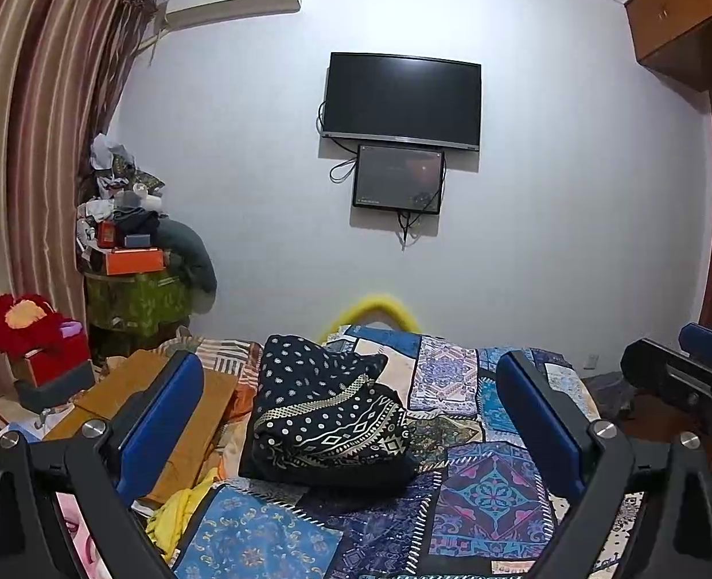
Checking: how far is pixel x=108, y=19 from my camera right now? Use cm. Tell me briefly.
About 114.7 cm from the camera.

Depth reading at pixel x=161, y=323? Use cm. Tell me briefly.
Looks like 144.8 cm.

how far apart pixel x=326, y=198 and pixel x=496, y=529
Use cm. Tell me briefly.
I get 148.1 cm.

